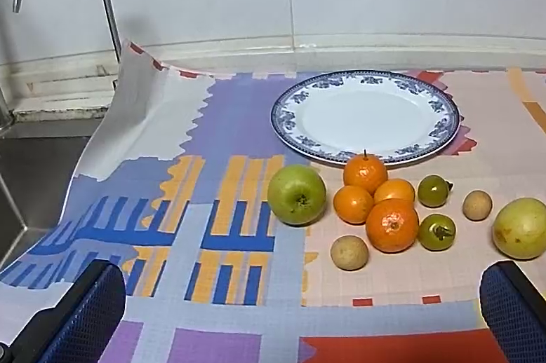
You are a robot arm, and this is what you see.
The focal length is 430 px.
the location of the plate near (x=398, y=118) relative to the yellow-green fruit near (x=523, y=226), in camera left/right, up/down, forward/back: 5.2 centimetres left, 9.1 centimetres up and 21.0 centimetres forward
To place the plate near (x=398, y=118) at the large green apple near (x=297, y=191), the robot would have to move it horizontally to the left in the image.
Looking at the image, the plate near (x=398, y=118) is positioned relative to the large green apple in this vertical direction: up.
